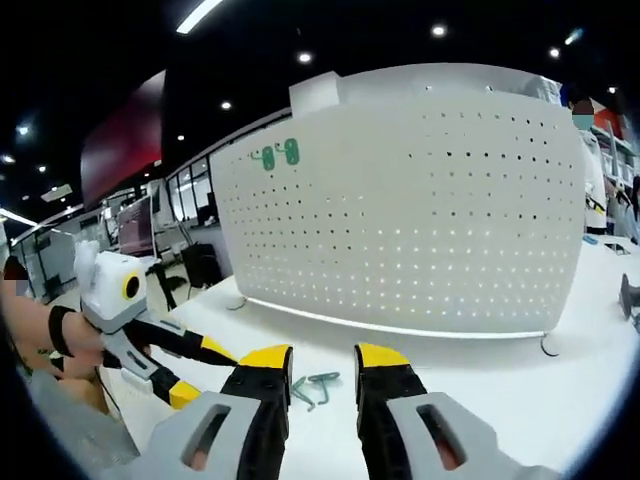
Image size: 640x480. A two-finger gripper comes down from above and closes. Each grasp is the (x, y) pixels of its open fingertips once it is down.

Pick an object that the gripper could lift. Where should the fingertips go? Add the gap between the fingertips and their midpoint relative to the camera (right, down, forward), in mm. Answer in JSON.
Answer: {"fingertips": [[316, 403], [333, 365]], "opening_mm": 71, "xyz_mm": [3, 187, 249]}

